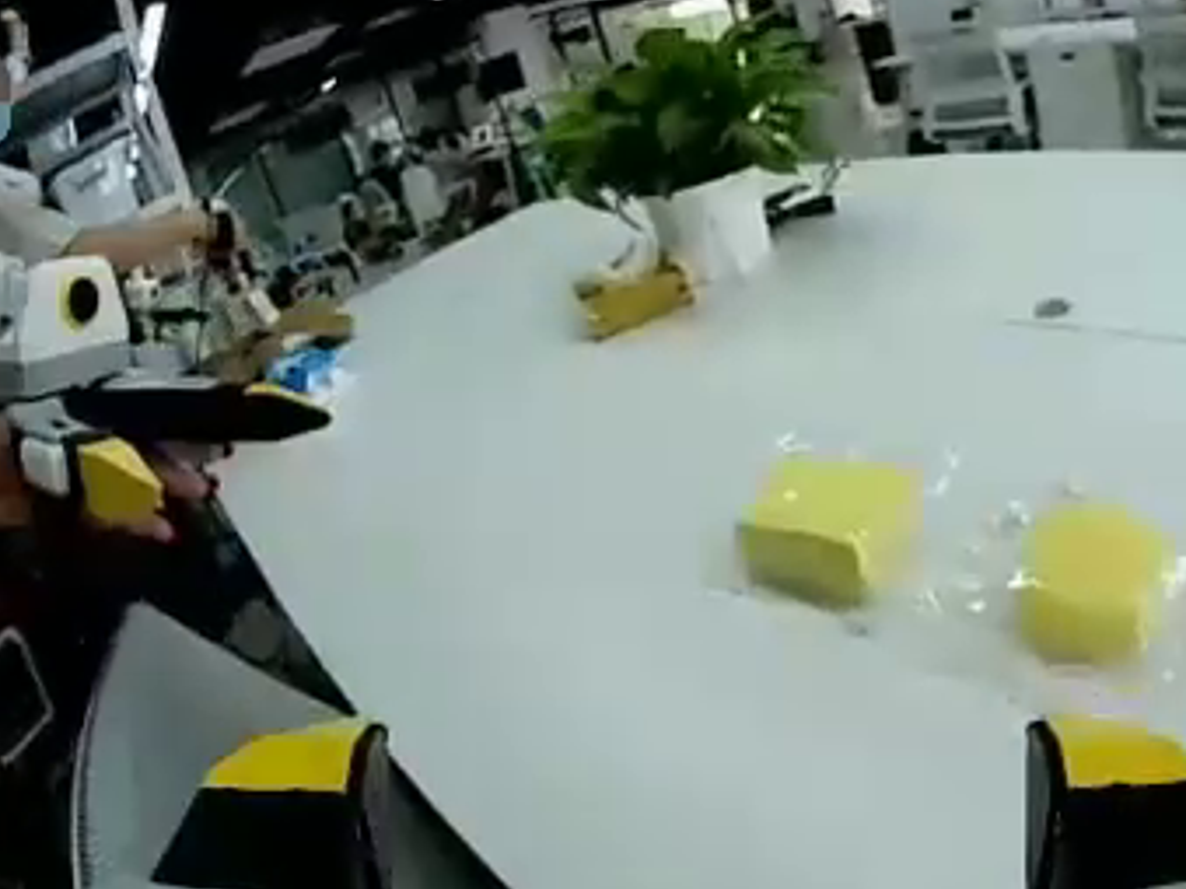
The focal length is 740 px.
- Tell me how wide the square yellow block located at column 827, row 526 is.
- ~9.5 centimeters
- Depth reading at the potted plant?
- ~75.0 centimeters
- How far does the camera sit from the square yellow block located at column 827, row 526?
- ~39.2 centimeters
